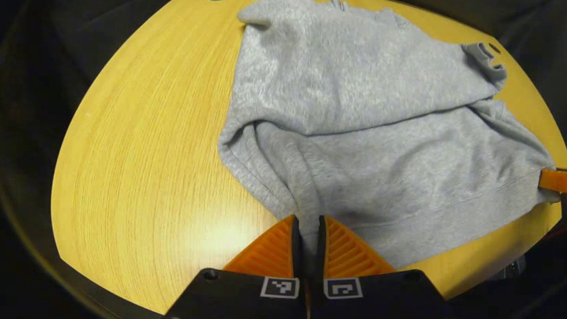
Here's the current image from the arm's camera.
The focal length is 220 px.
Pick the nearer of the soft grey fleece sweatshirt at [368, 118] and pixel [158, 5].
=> soft grey fleece sweatshirt at [368, 118]
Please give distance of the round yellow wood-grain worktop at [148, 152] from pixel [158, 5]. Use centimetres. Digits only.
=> 50.6
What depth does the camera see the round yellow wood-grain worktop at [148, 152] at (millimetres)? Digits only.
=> 204
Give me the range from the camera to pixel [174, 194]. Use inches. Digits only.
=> 7.5
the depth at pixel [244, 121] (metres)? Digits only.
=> 0.186
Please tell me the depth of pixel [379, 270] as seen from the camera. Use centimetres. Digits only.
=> 8.3
